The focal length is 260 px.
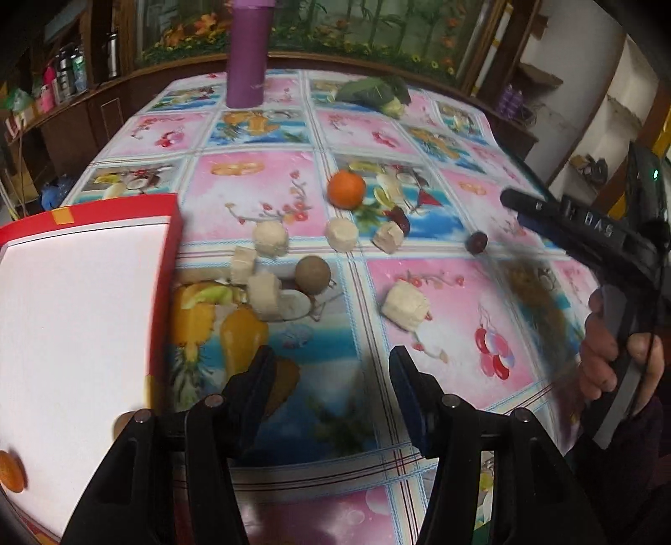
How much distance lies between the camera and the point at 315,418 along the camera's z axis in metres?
0.12

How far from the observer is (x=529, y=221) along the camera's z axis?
0.19 m

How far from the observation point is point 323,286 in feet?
0.54

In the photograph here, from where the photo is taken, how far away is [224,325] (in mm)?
143

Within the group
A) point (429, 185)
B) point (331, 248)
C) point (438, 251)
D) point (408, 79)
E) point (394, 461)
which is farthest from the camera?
point (408, 79)

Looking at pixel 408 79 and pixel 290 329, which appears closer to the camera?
pixel 290 329

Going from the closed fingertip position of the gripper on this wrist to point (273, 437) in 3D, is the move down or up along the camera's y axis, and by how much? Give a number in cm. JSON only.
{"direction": "down", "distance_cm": 4.4}

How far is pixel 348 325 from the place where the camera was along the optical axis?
0.16 m

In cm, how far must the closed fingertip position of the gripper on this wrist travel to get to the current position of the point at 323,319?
3.1

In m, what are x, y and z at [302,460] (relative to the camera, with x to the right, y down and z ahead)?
(-0.016, 0.091, 0.110)

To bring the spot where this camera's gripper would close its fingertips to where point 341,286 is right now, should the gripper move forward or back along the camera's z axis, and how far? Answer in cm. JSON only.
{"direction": "forward", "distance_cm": 4.3}

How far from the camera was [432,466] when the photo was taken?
115 millimetres

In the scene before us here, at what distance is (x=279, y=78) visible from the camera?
15.10 inches

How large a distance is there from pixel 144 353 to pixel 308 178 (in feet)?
0.66

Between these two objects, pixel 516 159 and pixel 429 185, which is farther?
pixel 516 159

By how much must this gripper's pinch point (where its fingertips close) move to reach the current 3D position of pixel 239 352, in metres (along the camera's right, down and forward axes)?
(-0.053, 0.004, 0.006)

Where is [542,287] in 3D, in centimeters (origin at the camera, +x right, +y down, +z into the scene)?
(23.8, 0.4, 22.2)

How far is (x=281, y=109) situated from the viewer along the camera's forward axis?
32.9cm

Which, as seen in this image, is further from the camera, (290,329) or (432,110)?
(432,110)

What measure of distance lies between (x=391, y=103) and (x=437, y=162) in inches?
6.31

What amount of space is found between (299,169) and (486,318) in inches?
8.63

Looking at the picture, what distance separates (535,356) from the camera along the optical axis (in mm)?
169

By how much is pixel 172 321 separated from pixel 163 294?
0.02 m

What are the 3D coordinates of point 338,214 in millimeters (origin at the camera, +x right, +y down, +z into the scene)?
(5, -58, 212)

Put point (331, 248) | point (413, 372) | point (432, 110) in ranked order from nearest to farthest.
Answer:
point (413, 372) < point (331, 248) < point (432, 110)

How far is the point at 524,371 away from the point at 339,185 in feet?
0.71

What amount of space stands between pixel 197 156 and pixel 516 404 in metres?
0.38
